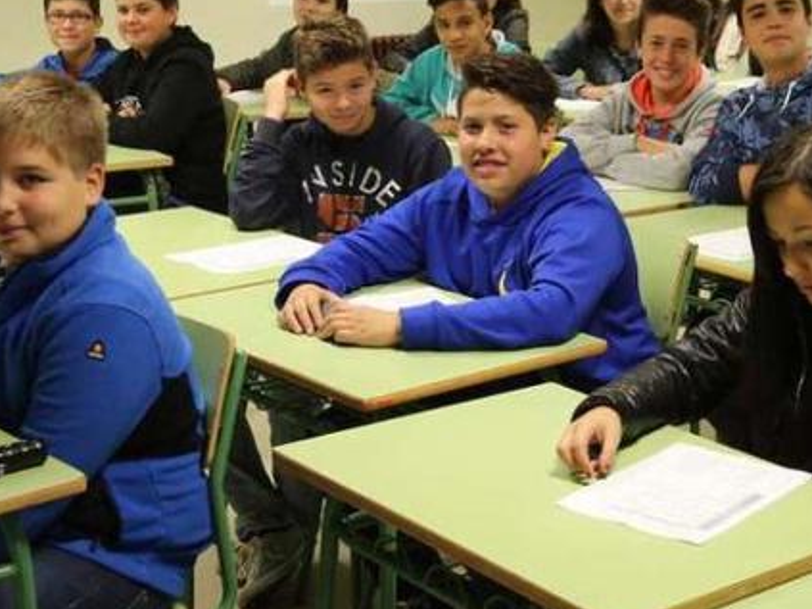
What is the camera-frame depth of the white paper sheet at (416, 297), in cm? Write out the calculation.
Edge pixels: (348, 297), (469, 300)
Physical span across the line of sight ~ 24.3 cm
Apparent span = sqrt((469 - 348)**2 + (300 - 297)**2) = 121 px
Focal length ~ 1540 px
Depth = focal length * physical span / apparent span = 1540 * 24.3 / 121 = 309.3 cm
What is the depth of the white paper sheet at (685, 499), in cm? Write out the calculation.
Edge pixels: (560, 504), (811, 479)
Physical span across the line of sight ~ 33.8 cm
Apparent span = sqrt((811 - 560)**2 + (504 - 479)**2) = 252 px
Depth = focal length * physical span / apparent span = 1540 * 33.8 / 252 = 206.6 cm
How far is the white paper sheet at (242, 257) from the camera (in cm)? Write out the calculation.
Edge pixels: (165, 256), (317, 244)
Physical span across the line of sight ~ 35.2 cm
Apparent span = sqrt((317 - 165)**2 + (256 - 244)**2) = 152 px
Depth = focal length * physical span / apparent span = 1540 * 35.2 / 152 = 356.6 cm
